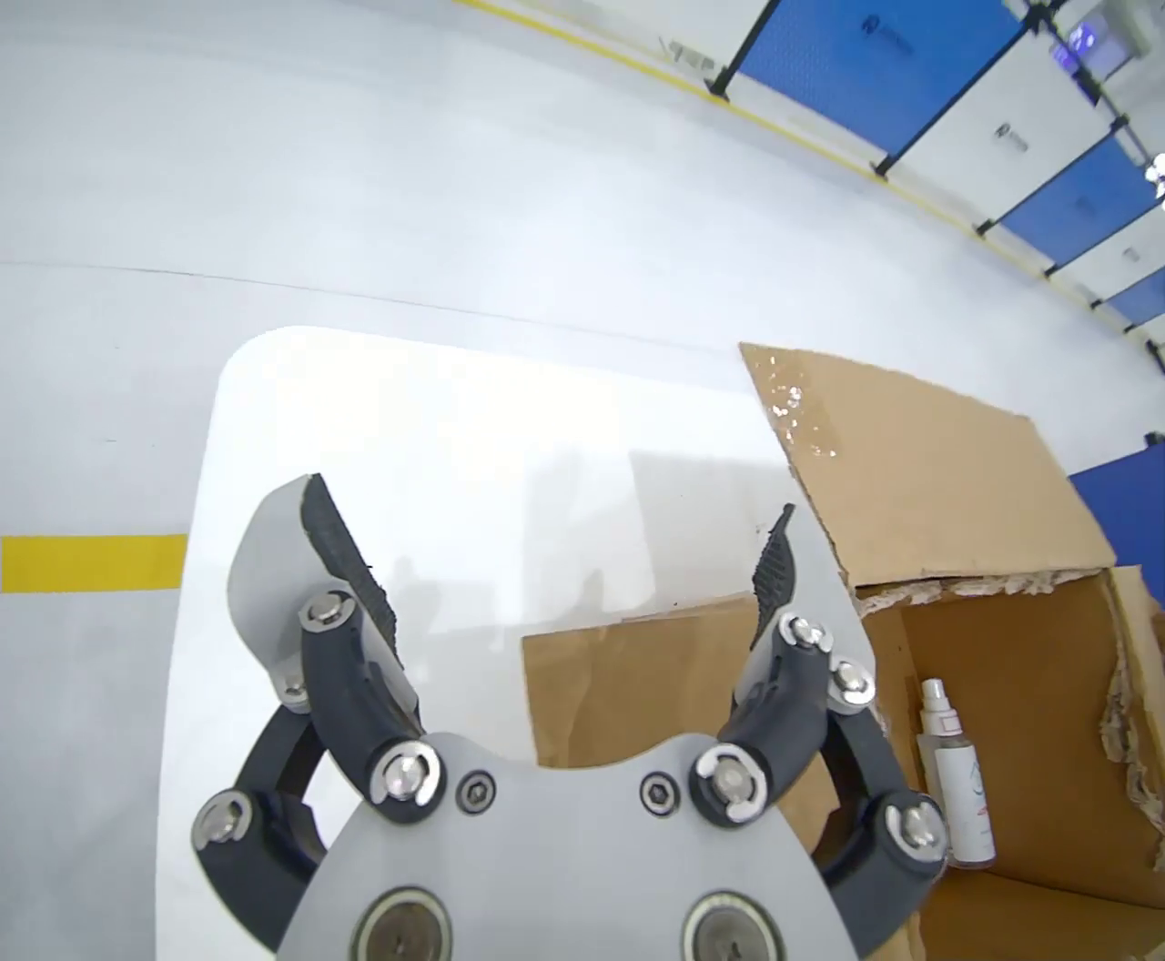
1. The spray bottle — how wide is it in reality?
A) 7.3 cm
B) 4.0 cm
B
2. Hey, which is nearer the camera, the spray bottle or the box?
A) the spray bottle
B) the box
B
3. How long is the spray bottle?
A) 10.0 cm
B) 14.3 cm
B
